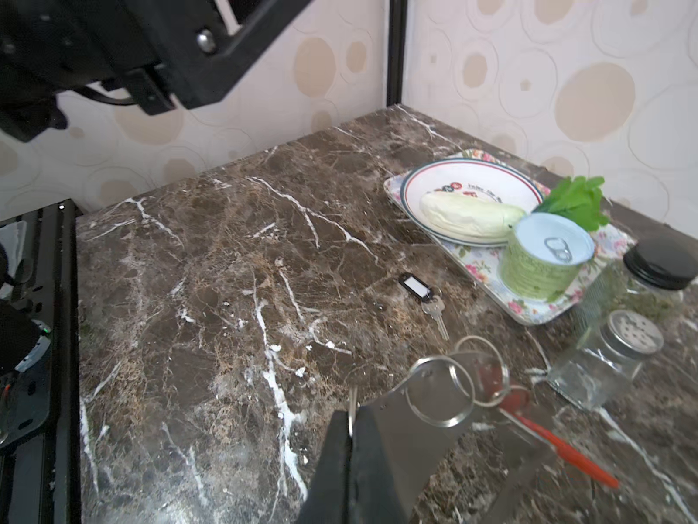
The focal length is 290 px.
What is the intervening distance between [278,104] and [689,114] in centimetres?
66.7

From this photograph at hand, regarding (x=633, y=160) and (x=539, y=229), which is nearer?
(x=539, y=229)

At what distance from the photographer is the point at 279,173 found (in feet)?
1.79

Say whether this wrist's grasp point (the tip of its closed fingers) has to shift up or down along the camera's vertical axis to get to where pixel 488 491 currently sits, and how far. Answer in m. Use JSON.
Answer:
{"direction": "down", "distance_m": 0.115}

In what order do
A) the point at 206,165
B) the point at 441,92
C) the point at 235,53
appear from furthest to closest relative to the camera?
the point at 441,92 > the point at 206,165 > the point at 235,53

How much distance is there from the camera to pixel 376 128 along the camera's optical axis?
649 mm

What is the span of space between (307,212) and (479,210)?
0.25 metres

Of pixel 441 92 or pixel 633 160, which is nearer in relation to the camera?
pixel 633 160

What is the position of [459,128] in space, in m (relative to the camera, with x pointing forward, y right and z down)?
(0.667, 0.254, -0.287)

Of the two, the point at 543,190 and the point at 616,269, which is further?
the point at 543,190

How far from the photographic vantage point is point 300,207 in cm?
47.3

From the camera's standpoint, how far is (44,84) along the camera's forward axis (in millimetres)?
140

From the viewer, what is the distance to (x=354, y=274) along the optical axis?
37.5cm

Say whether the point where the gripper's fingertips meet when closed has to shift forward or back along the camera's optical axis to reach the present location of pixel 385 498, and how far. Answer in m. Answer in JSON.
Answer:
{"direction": "back", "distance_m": 0.034}

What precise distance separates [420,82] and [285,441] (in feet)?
2.45

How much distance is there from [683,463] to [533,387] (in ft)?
0.36

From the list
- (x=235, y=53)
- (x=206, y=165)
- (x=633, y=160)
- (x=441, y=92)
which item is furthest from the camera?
(x=441, y=92)

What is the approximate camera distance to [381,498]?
61 millimetres

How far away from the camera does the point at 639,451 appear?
0.770 ft

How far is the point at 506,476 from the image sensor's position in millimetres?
230

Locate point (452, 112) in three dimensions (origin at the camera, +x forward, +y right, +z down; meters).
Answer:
(0.662, 0.236, -0.320)

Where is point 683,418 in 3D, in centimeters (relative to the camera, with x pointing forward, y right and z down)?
(24.9, 28.9, 12.6)

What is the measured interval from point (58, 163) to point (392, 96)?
0.70 metres

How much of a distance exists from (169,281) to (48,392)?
0.15 metres

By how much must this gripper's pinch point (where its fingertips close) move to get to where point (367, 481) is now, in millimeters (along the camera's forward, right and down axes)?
(-30, 4, -4)

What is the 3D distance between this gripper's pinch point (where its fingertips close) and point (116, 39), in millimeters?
155

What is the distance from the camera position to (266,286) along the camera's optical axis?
1.213 ft
